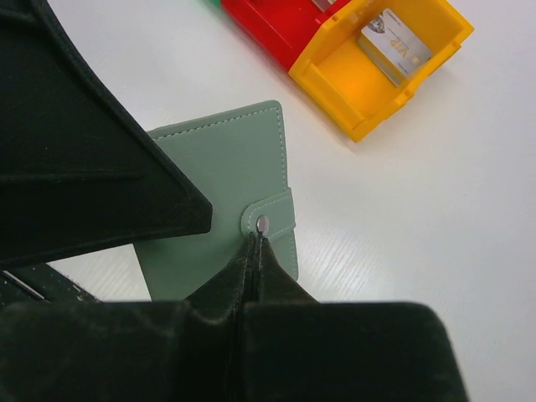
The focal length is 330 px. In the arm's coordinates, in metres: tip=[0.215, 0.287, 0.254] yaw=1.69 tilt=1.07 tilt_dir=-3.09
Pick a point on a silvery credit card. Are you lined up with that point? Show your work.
Silvery credit card: at (386, 31)
Going straight down, the gripper lands at: (243, 260)
Offset right in the image ≈ 0.181 m
Offset up in the image ≈ 0.285 m
Image right, in the arm's axes = (cos(yaw), sin(yaw)) = (cos(1.69), sin(1.69)) = (-0.119, 0.993)
Image up, in the arm's axes = (-sin(yaw), cos(yaw)) = (-0.993, -0.119)
Move = offset right × image right + offset up × image up = 0.181 × (-0.119, 0.993) + 0.285 × (-0.993, -0.119) = (-0.305, 0.146) m
Goal = tip + move = (0.215, 0.287) + (-0.305, 0.146) = (-0.090, 0.433) m
Length of the move = √((-0.305)² + 0.146²) = 0.338 m
Lined up (within 0.02 m)? 0.338 ≥ 0.02, so no
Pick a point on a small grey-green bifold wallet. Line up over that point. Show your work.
Small grey-green bifold wallet: at (231, 152)
Going straight down, the gripper lands at: (243, 260)
Offset right in the image ≈ -0.012 m
Offset up in the image ≈ 0.038 m
Image right, in the arm's axes = (cos(yaw), sin(yaw)) = (cos(1.69), sin(1.69)) = (-0.119, 0.993)
Image up, in the arm's axes = (-sin(yaw), cos(yaw)) = (-0.993, -0.119)
Move = offset right × image right + offset up × image up = -0.012 × (-0.119, 0.993) + 0.038 × (-0.993, -0.119) = (-0.036, -0.016) m
Goal = tip + move = (0.215, 0.287) + (-0.036, -0.016) = (0.179, 0.271) m
Length of the move = √((-0.036)² + (-0.016)²) = 0.039 m
Lined up before moving (within 0.02 m)? 0.039 ≥ 0.02, so no
